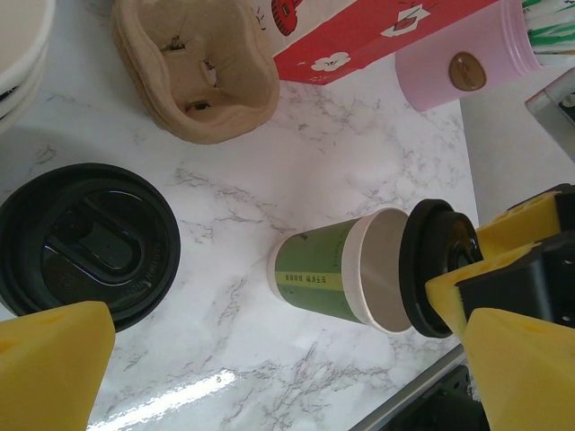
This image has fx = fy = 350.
Q: Which way should I slide the crop box to centre the black lid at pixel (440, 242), right or left?
A: right
Q: Counting pixel columns from the left edge, does the black lid come before the middle column?
A: no
